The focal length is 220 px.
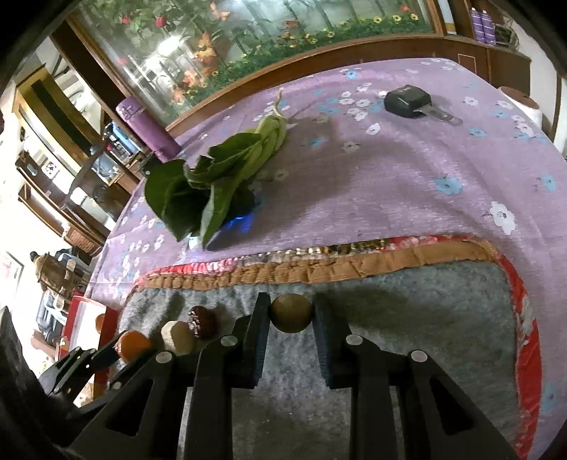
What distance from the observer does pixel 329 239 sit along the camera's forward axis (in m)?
0.151

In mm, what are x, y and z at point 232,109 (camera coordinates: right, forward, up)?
(-143, 462, 338)

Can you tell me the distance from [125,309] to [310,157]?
0.284 metres

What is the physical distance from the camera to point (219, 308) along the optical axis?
6.08 inches

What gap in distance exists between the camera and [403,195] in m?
0.145

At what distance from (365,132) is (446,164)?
97mm

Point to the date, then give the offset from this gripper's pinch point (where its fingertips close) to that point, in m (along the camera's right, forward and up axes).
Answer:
(204, 320), offset (-0.064, 0.016, -0.020)

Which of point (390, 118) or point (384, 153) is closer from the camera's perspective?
point (384, 153)

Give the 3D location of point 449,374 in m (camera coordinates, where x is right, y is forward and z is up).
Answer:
(0.081, 0.073, -0.067)

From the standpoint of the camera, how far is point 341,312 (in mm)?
118

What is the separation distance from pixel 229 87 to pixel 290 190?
1.128 m

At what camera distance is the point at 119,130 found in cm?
108.1

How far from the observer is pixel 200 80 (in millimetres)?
899

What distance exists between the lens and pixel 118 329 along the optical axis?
195mm

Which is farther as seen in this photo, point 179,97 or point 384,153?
point 179,97

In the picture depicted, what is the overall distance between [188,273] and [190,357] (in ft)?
0.416

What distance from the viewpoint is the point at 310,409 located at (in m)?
0.096

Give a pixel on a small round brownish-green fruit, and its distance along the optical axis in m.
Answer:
(291, 316), 0.102 m
